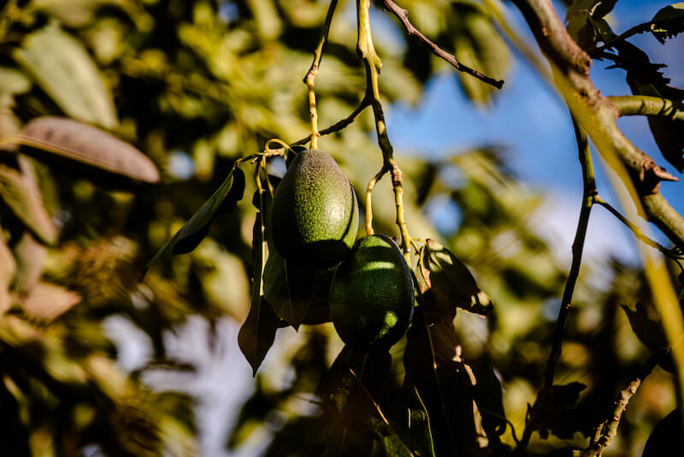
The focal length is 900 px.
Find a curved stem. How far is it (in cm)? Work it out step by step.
Location: (340, 121)
Endpoints: (293, 145), (369, 103)
Size in the image = √((369 - 293)² + (145 - 103)²) = 87 px
Physical size ≈ 7.3 cm
Distance = focal length × physical size / size in the image = 900 × 7.3 / 87 = 75.5 cm
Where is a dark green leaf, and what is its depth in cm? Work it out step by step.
Location: (258, 311)
Endpoints: (255, 374), (260, 213)
Size in the image = √((260 - 255)² + (374 - 213)²) = 161 px
Physical size ≈ 13.3 cm
Distance = focal length × physical size / size in the image = 900 × 13.3 / 161 = 74.3 cm
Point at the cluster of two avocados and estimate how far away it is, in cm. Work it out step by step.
Location: (332, 243)
Endpoints: (291, 163), (395, 342)
Size in the image = √((395 - 291)² + (342 - 163)²) = 207 px
Physical size ≈ 16.2 cm
Distance = focal length × physical size / size in the image = 900 × 16.2 / 207 = 70.4 cm
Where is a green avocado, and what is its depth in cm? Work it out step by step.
Location: (314, 212)
Endpoints: (314, 149), (314, 269)
Size in the image = 269 - 149 = 120 px
Physical size ≈ 9.4 cm
Distance = focal length × physical size / size in the image = 900 × 9.4 / 120 = 70.5 cm
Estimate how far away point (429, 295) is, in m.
0.774
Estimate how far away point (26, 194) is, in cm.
96.4
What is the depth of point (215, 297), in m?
1.265
